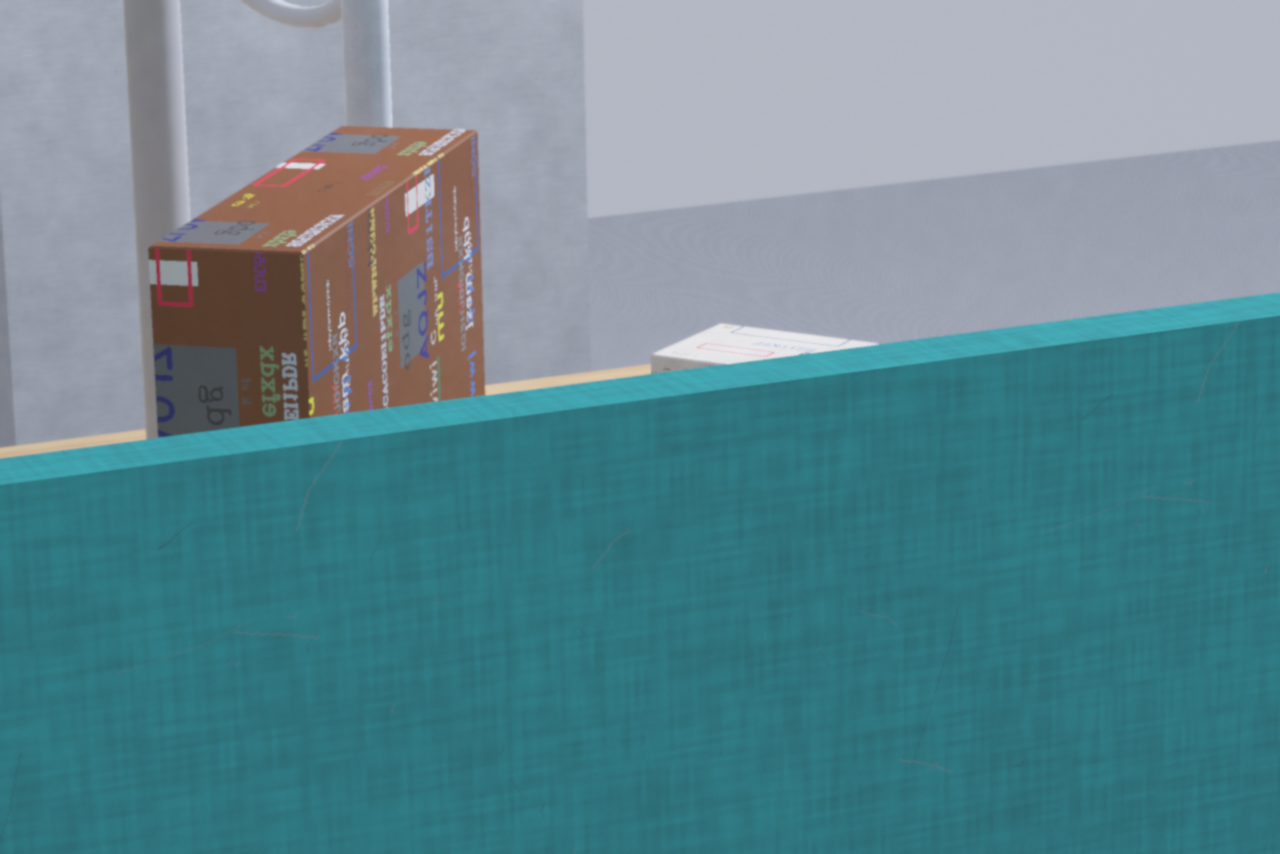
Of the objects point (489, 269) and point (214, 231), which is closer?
point (214, 231)

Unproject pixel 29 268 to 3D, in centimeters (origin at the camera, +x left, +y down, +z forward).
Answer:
(58.5, -15.2, 386.8)

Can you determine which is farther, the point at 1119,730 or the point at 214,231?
the point at 214,231

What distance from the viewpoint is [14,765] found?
34.04 inches

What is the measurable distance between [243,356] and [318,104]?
8.320 feet

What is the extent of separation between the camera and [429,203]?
5.123ft

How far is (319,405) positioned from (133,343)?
2516 millimetres

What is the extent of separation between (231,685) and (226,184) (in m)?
3.08

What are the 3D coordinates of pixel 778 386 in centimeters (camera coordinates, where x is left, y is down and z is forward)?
(-3.1, -0.9, 91.7)

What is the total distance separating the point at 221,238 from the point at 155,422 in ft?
1.97

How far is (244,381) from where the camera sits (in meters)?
1.44

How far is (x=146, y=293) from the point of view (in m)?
2.01

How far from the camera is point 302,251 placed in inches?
55.83

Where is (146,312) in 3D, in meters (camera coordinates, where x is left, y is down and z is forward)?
(0.246, -0.057, 2.014)

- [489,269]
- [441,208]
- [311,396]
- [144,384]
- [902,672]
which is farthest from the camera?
[489,269]

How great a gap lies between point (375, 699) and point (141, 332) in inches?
45.19

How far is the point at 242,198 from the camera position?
150.4cm

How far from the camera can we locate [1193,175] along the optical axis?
669.4cm

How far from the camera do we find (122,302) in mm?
3914

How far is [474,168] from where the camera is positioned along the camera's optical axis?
1.62 metres

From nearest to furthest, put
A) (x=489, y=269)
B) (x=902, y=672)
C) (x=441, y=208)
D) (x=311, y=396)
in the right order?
(x=902, y=672)
(x=311, y=396)
(x=441, y=208)
(x=489, y=269)

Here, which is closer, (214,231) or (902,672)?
(902,672)

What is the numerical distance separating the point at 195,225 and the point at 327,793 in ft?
1.94
